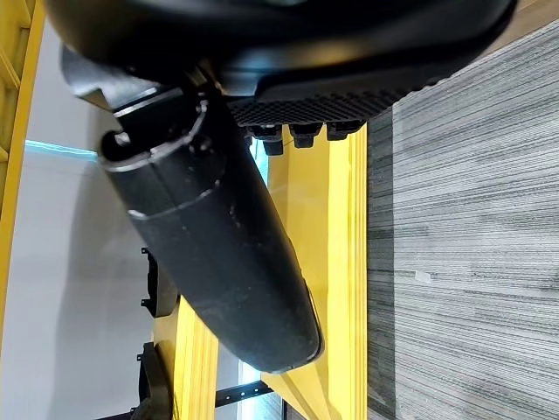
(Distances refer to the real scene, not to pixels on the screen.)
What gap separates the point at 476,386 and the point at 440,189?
16.48 inches

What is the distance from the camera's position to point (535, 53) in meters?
0.48

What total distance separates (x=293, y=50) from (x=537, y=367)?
26.26 inches

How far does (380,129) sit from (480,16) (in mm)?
812

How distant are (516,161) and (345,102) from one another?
620 millimetres

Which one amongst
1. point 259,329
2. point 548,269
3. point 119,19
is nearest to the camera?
point 119,19

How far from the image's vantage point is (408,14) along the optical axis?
0.05 m

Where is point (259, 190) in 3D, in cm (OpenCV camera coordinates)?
(-0.5, -0.7, 6.9)

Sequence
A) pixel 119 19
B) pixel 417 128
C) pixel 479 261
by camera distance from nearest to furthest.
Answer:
pixel 119 19
pixel 479 261
pixel 417 128

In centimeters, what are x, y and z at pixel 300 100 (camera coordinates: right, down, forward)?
(0.6, -3.0, 6.8)

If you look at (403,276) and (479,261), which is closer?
(479,261)

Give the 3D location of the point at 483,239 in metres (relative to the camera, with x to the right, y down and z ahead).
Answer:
(0.422, 0.043, 0.537)

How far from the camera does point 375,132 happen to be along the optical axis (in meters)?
0.80

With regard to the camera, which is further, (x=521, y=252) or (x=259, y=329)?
(x=521, y=252)

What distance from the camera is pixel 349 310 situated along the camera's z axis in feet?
1.93

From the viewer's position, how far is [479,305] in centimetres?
53.4

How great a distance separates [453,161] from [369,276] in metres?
0.37

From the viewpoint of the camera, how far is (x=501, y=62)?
0.53 m

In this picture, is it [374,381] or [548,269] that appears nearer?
[548,269]

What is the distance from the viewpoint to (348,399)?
0.56m

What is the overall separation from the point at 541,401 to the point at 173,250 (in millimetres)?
680

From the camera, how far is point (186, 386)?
417 mm

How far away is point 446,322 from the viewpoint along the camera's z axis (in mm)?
583
